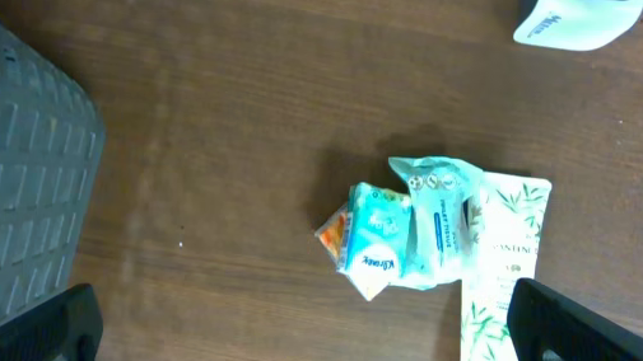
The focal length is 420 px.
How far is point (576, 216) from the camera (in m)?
0.394
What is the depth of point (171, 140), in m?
0.391
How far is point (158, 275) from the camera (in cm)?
38.1
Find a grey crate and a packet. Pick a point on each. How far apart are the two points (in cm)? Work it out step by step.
Grey crate: pixel (3, 132), depth: about 22.9 cm
Packet: pixel (441, 178), depth: about 35.4 cm
Offset in the image plane: about 28.7 cm
Depth offset = 35.4 - 22.9 = 12.5 cm
Straight-line distance = sqrt(offset in the image plane^2 + depth offset^2) = sqrt(28.7^2 + 12.5^2) = 31.3 cm
